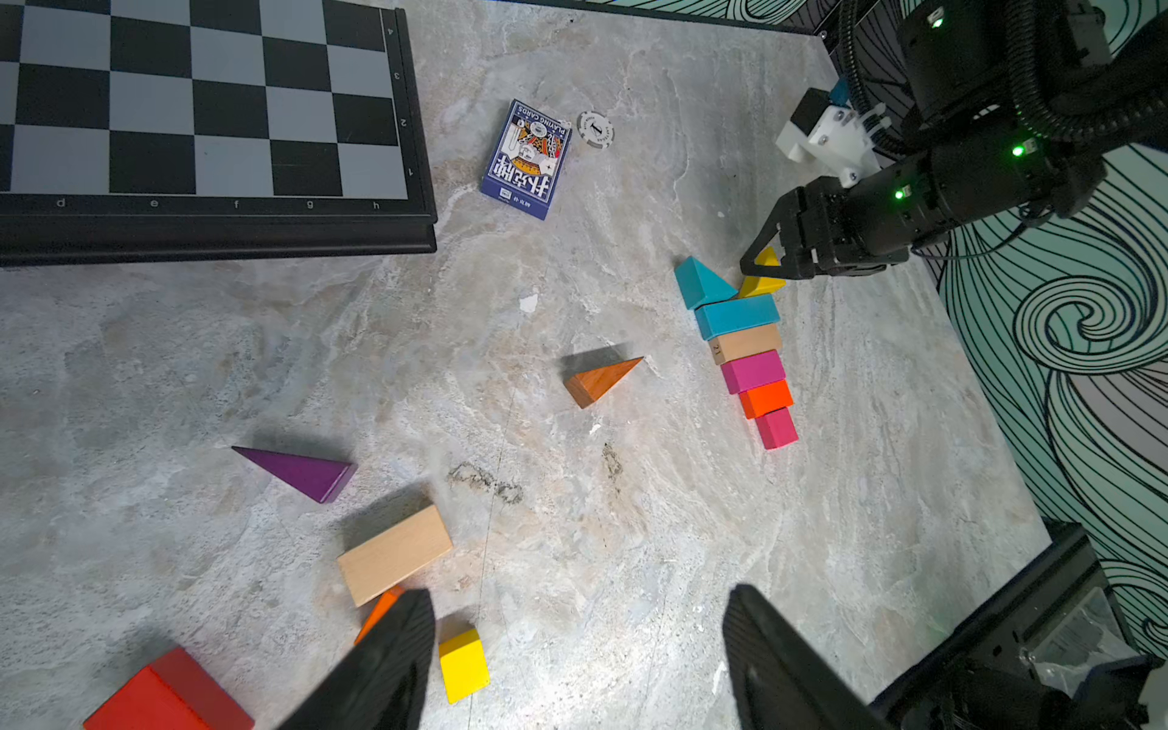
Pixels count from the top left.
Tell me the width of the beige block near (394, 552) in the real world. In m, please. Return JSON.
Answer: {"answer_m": 0.029}
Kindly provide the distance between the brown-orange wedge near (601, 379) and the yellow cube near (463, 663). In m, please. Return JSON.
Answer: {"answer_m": 0.192}
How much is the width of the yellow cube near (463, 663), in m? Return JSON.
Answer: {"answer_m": 0.025}
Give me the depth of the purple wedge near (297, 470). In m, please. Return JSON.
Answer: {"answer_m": 0.237}
